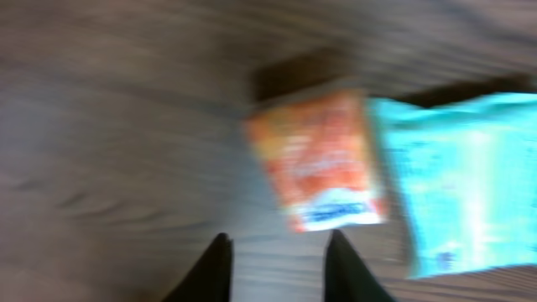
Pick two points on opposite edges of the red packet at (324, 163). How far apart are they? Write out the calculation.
Actual size ≈ 4.9 cm
Edge pixels: (268, 174), (372, 154)
Size in the image = √((372 - 268)² + (174 - 154)²) = 106 px
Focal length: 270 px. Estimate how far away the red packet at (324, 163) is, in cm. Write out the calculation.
Distance from the camera = focal length × actual size / size in the image = 270 × 4.9 / 106 = 12.5 cm
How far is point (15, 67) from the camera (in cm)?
15.2
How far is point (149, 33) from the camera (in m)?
0.13
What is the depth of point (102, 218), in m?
0.21
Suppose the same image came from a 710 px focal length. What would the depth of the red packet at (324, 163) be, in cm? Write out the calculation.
Distance from the camera = focal length × actual size / size in the image = 710 × 4.9 / 106 = 32.8 cm
